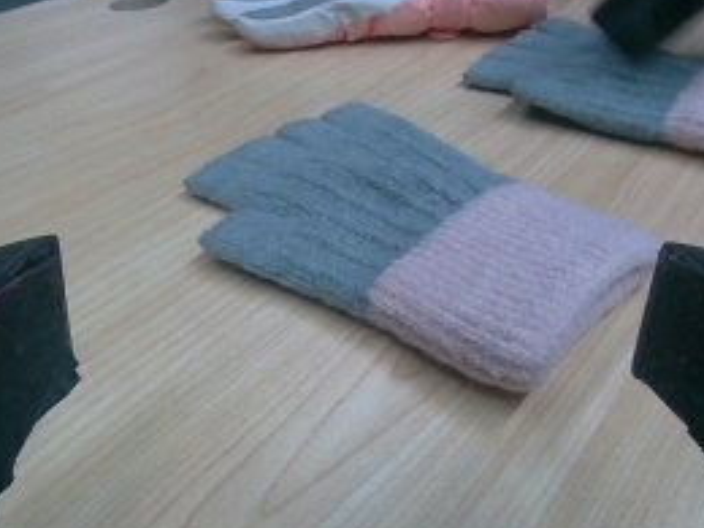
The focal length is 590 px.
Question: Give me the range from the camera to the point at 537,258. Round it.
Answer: 7 in

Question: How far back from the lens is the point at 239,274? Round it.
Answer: 8 in

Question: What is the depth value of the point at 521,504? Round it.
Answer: 5 in

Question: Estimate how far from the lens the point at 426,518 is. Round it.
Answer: 5 in

